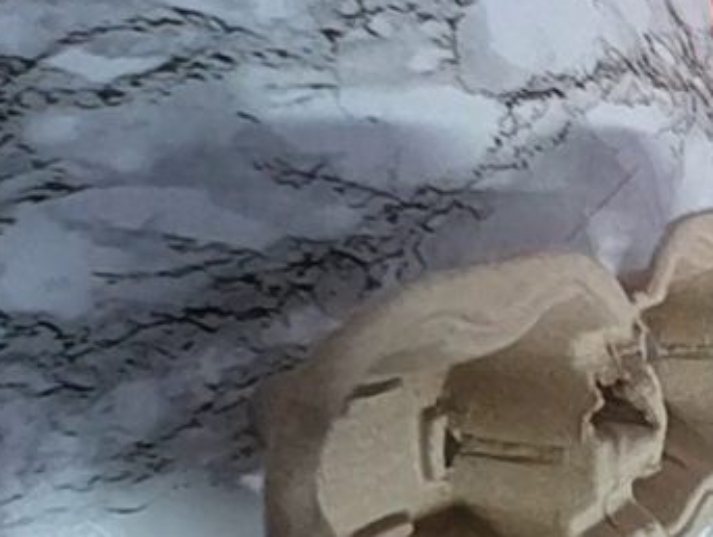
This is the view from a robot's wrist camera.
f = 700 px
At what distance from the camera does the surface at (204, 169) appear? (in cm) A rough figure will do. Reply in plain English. The distance between the lens and the surface at (204, 169) is 13 centimetres.
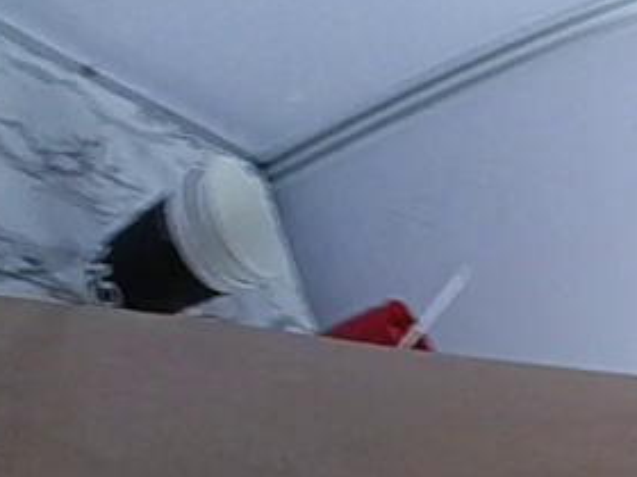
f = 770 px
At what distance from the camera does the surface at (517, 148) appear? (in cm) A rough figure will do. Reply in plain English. The distance between the lens and the surface at (517, 148) is 88 centimetres.
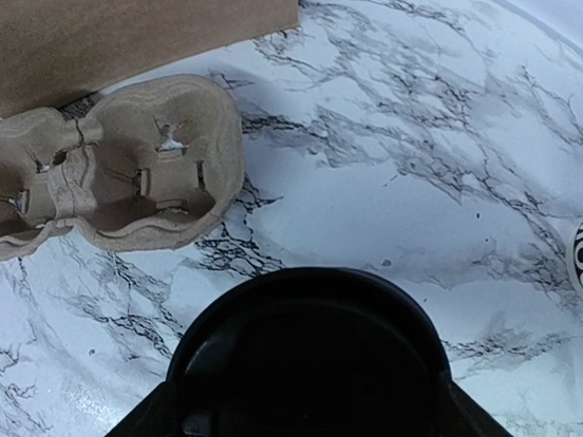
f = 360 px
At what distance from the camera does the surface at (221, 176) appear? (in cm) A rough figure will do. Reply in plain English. The distance between the lens and the surface at (221, 176) is 19 centimetres.
